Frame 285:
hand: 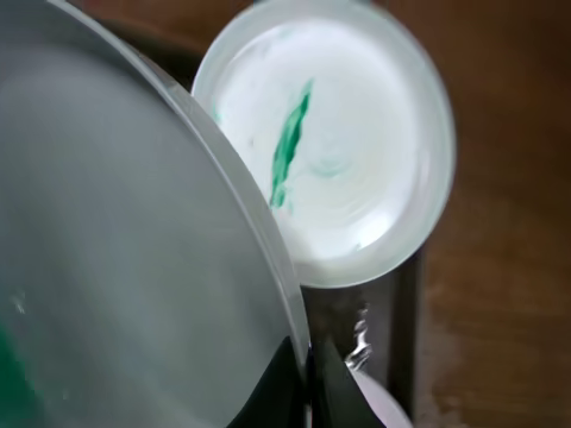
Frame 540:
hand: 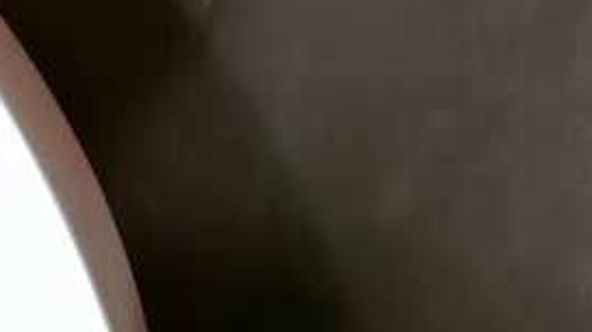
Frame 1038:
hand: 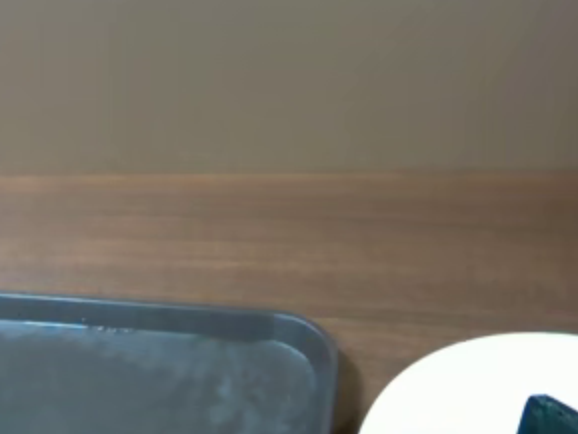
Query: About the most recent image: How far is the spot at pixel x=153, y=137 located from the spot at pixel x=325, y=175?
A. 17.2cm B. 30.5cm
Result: A
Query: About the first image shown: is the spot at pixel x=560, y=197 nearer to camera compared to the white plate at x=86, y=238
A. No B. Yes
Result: A
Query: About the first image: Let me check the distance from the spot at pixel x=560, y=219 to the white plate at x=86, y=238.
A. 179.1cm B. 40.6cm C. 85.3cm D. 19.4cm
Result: B
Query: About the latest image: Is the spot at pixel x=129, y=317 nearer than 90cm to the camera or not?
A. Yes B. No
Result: A
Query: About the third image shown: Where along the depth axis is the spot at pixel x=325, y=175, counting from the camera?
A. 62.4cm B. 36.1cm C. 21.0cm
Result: A
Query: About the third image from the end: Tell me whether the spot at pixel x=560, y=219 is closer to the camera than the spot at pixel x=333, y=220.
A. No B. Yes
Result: A
